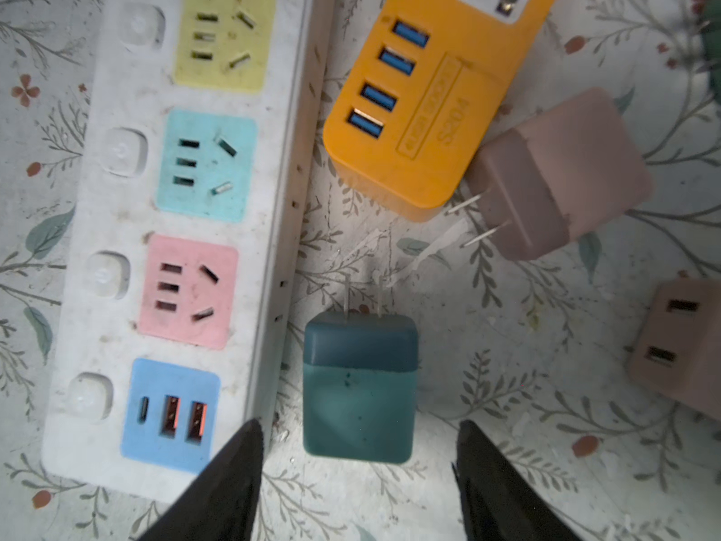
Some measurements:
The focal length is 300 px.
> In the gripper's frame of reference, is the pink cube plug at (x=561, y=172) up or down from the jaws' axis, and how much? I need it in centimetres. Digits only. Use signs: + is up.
+6.9
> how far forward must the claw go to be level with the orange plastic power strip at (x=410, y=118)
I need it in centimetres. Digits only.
4.8
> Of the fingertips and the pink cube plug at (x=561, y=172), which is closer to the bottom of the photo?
The fingertips
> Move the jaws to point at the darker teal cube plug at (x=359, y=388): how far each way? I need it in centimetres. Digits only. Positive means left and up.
(+0.1, +0.4)
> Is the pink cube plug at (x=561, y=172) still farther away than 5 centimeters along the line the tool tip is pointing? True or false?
False
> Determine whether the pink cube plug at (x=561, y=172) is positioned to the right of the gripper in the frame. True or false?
True
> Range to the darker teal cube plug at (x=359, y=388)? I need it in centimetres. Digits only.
10.6
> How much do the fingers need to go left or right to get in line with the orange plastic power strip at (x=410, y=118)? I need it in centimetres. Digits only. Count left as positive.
-1.5
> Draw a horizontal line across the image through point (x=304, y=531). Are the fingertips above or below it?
Above
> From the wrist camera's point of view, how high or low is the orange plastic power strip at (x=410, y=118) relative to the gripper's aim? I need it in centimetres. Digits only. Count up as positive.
+8.4
